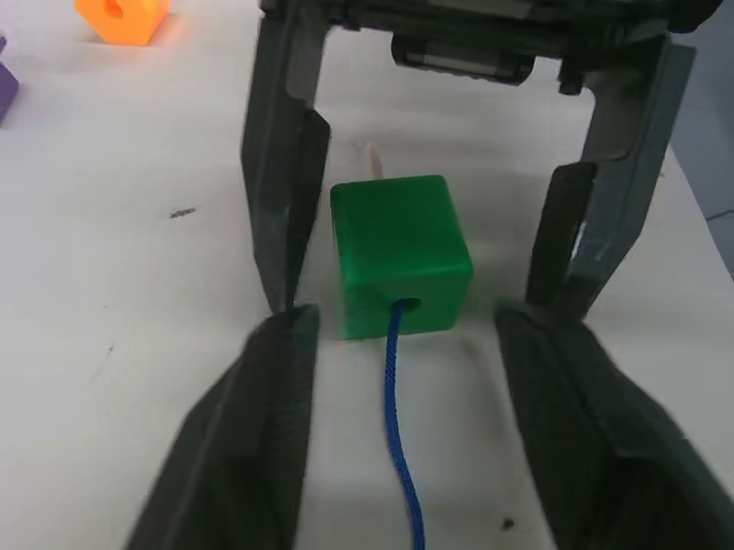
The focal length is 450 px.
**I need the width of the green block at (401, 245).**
28 mm

